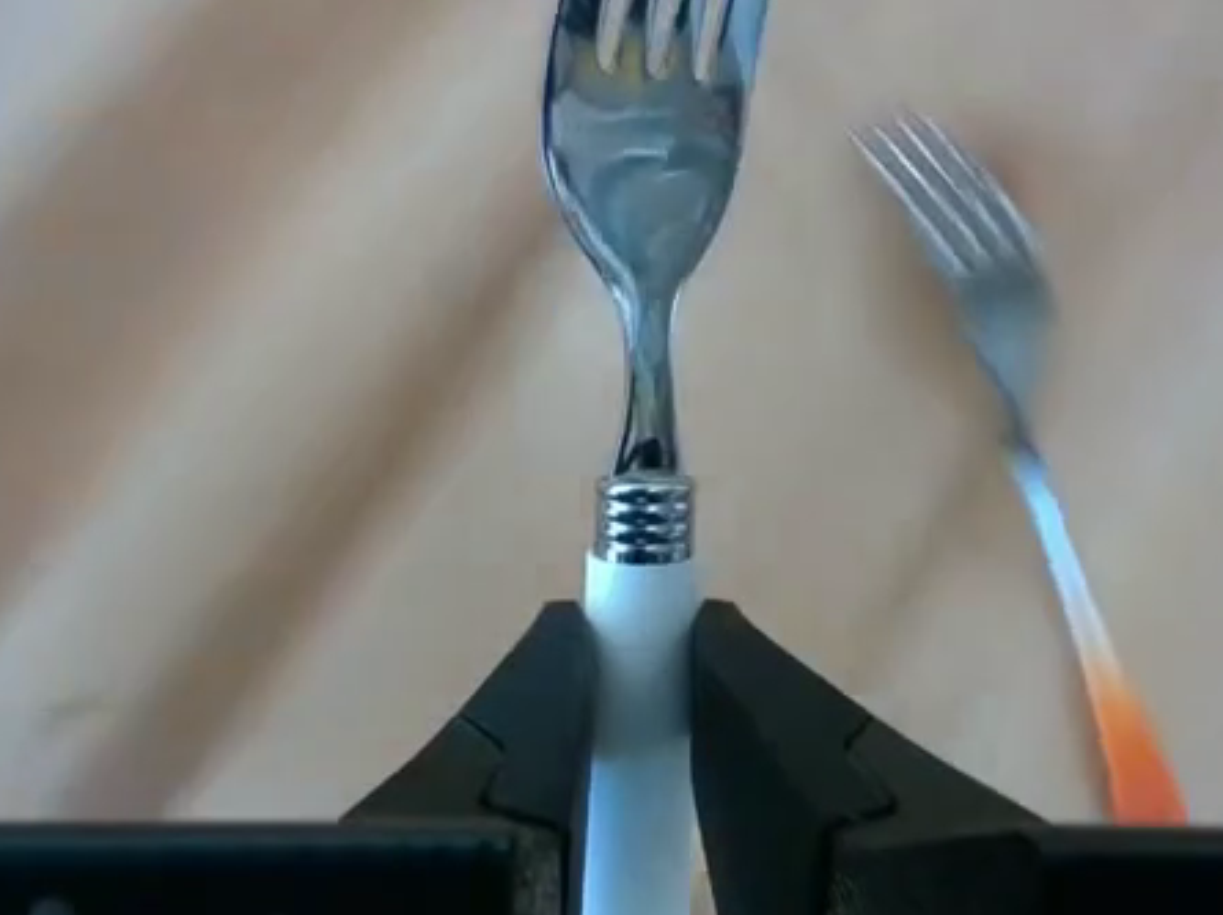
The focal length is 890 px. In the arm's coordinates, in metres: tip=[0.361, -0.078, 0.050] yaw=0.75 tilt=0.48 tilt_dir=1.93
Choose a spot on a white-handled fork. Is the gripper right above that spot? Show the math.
White-handled fork: pixel (638, 515)
Going straight down, the gripper lands at: (646, 649)
Offset right in the picture ≈ -0.005 m
Offset up in the picture ≈ 0.015 m
Picture right, in the arm's axes = (cos(yaw), sin(yaw)) = (cos(0.75), sin(0.75)) = (0.732, 0.682)
Picture up, in the arm's axes = (-sin(yaw), cos(yaw)) = (-0.682, 0.732)
Move = offset right × picture right + offset up × picture up = -0.005 × (0.732, 0.682) + 0.015 × (-0.682, 0.732) = (-0.014, 0.008) m
New position = tip + move = (0.361, -0.078) + (-0.014, 0.008) = (0.347, -0.070) m
Length of the move = √((-0.014)² + 0.008²) = 0.016 m
Lined up (within 0.02 m)? 0.016 < 0.02, so yes
